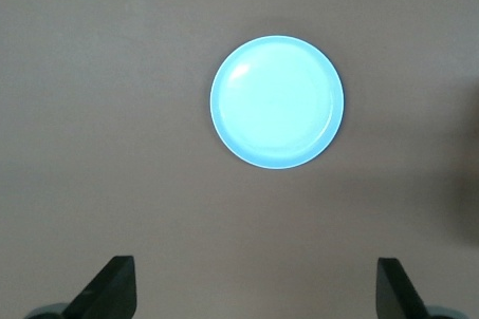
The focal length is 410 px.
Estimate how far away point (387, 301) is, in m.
0.137
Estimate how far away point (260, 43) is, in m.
0.570
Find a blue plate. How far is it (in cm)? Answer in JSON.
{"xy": [278, 101], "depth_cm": 58.5}
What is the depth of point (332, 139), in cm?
59.5
